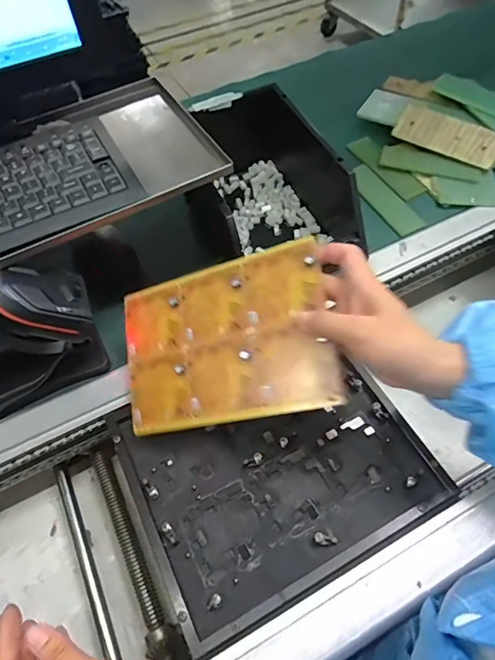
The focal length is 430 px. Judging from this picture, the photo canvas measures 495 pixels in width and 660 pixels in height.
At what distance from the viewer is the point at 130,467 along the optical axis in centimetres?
41.6

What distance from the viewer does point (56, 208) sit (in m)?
0.388

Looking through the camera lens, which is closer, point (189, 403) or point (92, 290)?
point (189, 403)

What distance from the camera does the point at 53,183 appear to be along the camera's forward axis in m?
0.406

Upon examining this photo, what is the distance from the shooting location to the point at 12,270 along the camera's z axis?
37.9 cm

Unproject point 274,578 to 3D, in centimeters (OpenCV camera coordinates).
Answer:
(2.3, 21.4, 36.1)

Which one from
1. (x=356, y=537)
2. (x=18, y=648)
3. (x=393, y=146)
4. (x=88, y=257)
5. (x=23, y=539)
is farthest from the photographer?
(x=393, y=146)

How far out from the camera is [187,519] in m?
0.392

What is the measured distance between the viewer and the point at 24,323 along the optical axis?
0.370 m

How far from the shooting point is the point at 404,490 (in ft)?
1.292

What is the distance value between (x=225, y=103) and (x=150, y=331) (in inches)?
12.15

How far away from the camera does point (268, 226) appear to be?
0.576 meters

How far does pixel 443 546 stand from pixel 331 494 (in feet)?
0.330

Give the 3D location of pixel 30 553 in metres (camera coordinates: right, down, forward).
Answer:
(-0.248, 0.256, 0.480)

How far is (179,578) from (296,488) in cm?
13.0

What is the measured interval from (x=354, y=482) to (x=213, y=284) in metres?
0.232

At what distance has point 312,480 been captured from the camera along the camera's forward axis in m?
0.409

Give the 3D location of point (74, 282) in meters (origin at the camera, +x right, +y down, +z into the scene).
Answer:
(-0.166, -0.045, 0.408)

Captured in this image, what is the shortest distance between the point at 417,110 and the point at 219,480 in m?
0.567

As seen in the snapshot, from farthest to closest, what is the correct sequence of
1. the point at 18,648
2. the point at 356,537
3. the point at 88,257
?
the point at 88,257
the point at 356,537
the point at 18,648

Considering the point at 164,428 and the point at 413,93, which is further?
the point at 413,93

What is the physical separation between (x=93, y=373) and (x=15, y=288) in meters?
0.144

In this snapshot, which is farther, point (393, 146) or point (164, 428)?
point (393, 146)
